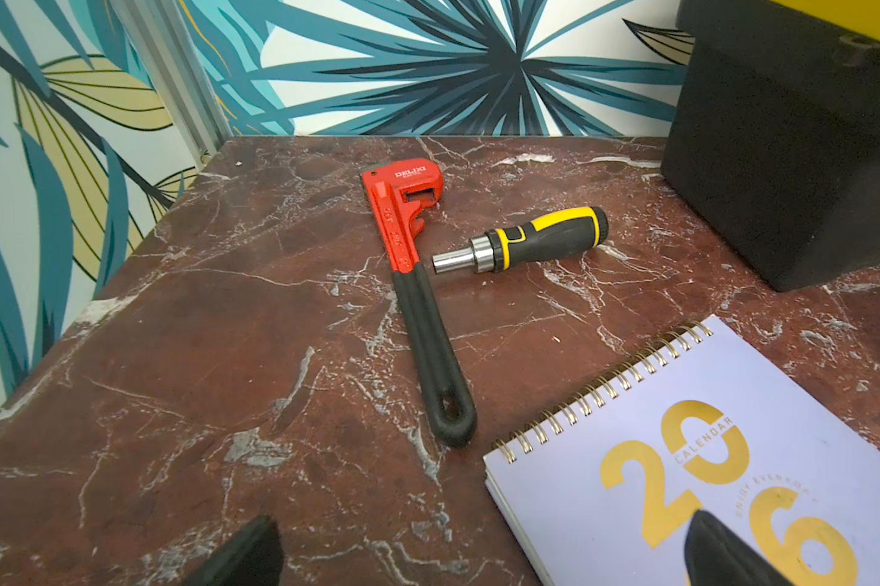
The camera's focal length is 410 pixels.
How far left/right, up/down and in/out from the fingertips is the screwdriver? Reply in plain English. Head 36 mm to the right, 1 mm up and 185 mm forward.
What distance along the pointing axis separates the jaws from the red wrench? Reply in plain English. 195 mm.
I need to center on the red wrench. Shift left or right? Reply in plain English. For the red wrench, it's left.
